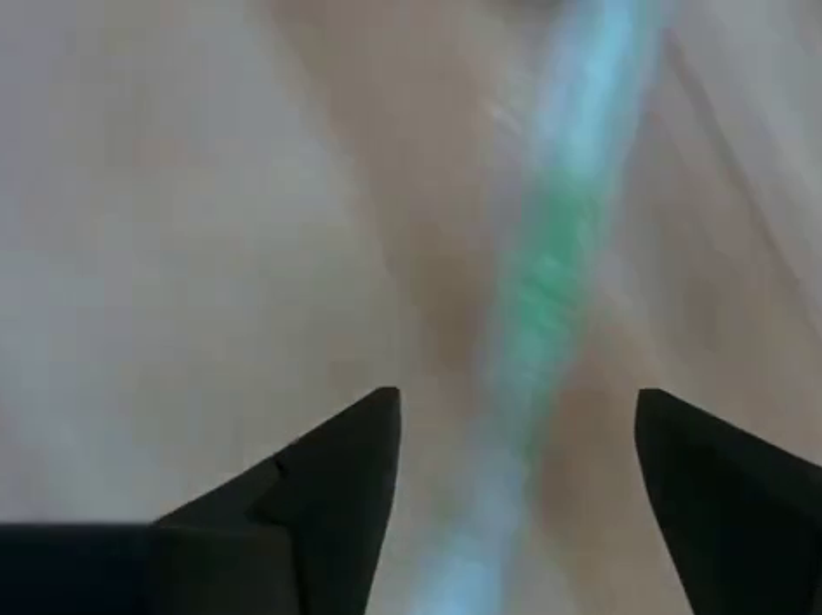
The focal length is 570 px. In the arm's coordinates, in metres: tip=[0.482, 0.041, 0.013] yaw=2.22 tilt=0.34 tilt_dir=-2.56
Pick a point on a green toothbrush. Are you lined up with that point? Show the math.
Green toothbrush: at (544, 287)
Going straight down, the gripper lands at: (511, 395)
Offset right in the image ≈ 0.008 m
Offset up in the image ≈ 0.023 m
Image right, in the arm's axes = (cos(yaw), sin(yaw)) = (cos(2.22), sin(2.22)) = (-0.605, 0.797)
Image up, in the arm's axes = (-sin(yaw), cos(yaw)) = (-0.797, -0.605)
Move = offset right · image right + offset up · image up = 0.008 · (-0.605, 0.797) + 0.023 · (-0.797, -0.605) = (-0.023, -0.008) m
Goal = tip + move = (0.482, 0.041) + (-0.023, -0.008) = (0.459, 0.033) m
Length of the move = √((-0.023)² + (-0.008)²) = 0.024 m
Lined up (within 0.02 m)? 0.024 ≥ 0.02, so no
